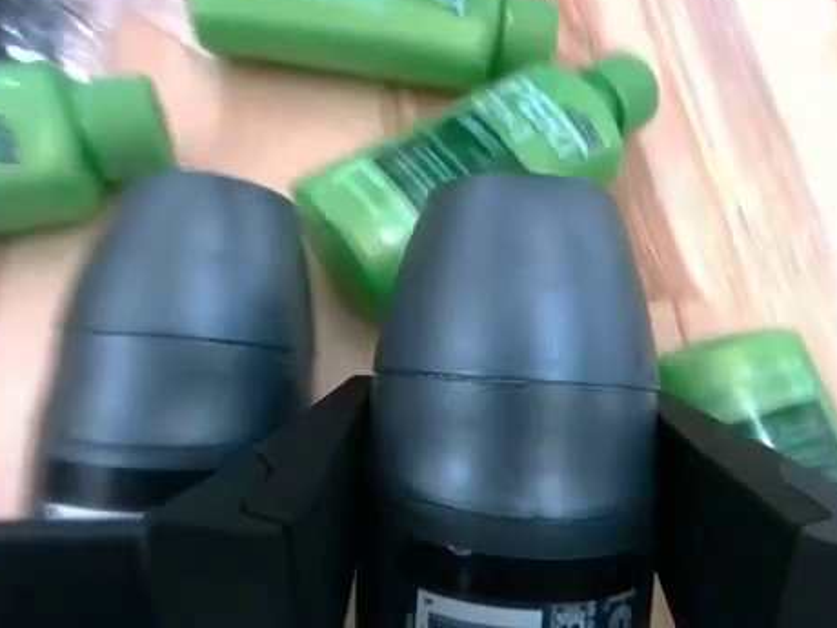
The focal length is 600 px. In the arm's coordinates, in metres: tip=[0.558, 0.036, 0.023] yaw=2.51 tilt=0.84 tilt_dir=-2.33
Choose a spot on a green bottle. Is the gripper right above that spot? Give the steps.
Green bottle: at (470, 146)
Spot straight below the gripper: (497, 404)
Gap right in the image ≈ -0.003 m
Gap up in the image ≈ 0.061 m
Image right, in the arm's axes = (cos(yaw), sin(yaw)) = (cos(2.51), sin(2.51)) = (-0.807, 0.590)
Image up, in the arm's axes = (-sin(yaw), cos(yaw)) = (-0.590, -0.807)
Move = gap right × image right + gap up × image up = -0.003 × (-0.807, 0.590) + 0.061 × (-0.590, -0.807) = (-0.034, -0.051) m
New position = tip + move = (0.558, 0.036) + (-0.034, -0.051) = (0.524, -0.015) m
Distance to move = √((-0.034)² + (-0.051)²) = 0.061 m
Lined up (within 0.02 m)? 0.061 ≥ 0.02, so no
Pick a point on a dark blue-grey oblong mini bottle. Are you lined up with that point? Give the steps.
Dark blue-grey oblong mini bottle: at (517, 337)
Spot straight below the gripper: (497, 404)
Gap right in the image ≈ -0.004 m
Gap up in the image ≈ -0.001 m
Image right, in the arm's axes = (cos(yaw), sin(yaw)) = (cos(2.51), sin(2.51)) = (-0.807, 0.590)
Image up, in the arm's axes = (-sin(yaw), cos(yaw)) = (-0.590, -0.807)
Move = gap right × image right + gap up × image up = -0.004 × (-0.807, 0.590) + (-0.001) × (-0.590, -0.807) = (0.004, -0.002) m
New position = tip + move = (0.558, 0.036) + (0.004, -0.002) = (0.562, 0.034) m
Distance to move = √(0.004² + (-0.002)²) = 0.004 m
Lined up (within 0.02 m)? 0.004 < 0.02, so yes
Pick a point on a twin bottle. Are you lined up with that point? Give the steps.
Twin bottle: at (186, 328)
Spot straight below the gripper: (497, 404)
Gap right in the image ≈ -0.053 m
Gap up in the image ≈ 0.007 m
Image right, in the arm's axes = (cos(yaw), sin(yaw)) = (cos(2.51), sin(2.51)) = (-0.807, 0.590)
Image up, in the arm's axes = (-sin(yaw), cos(yaw)) = (-0.590, -0.807)
Move = gap right × image right + gap up × image up = -0.053 × (-0.807, 0.590) + 0.007 × (-0.590, -0.807) = (0.039, -0.037) m
New position = tip + move = (0.558, 0.036) + (0.039, -0.037) = (0.597, -0.001) m
Distance to move = √(0.039² + (-0.037)²) = 0.054 m
Lined up (within 0.02 m)? 0.054 ≥ 0.02, so no
